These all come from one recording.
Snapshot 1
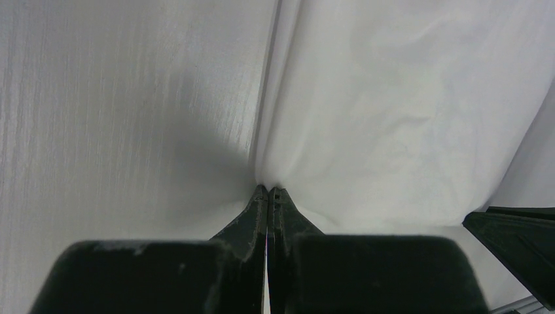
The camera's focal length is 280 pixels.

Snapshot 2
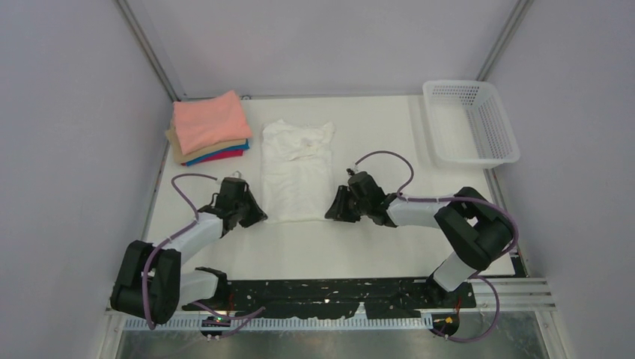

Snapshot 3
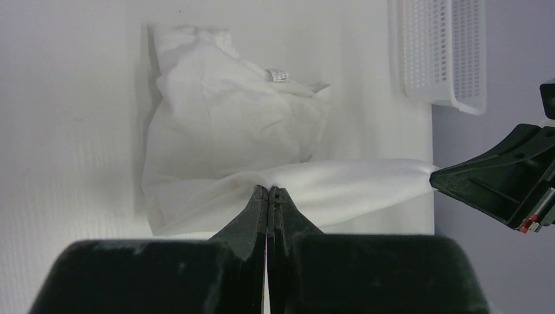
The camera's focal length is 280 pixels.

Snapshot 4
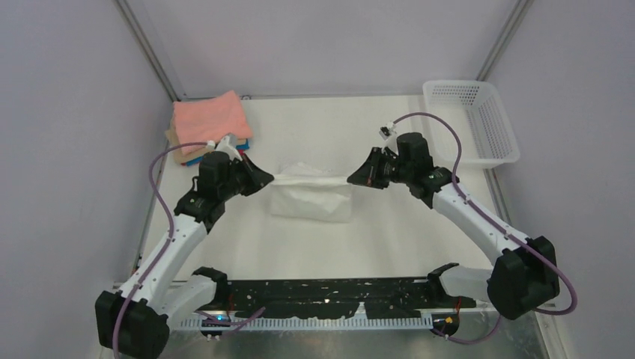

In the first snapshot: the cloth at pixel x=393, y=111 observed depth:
6.5in
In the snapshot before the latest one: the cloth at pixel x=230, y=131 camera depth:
12.5in
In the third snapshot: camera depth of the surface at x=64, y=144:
9.2in
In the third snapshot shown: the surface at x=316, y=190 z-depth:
6.9in
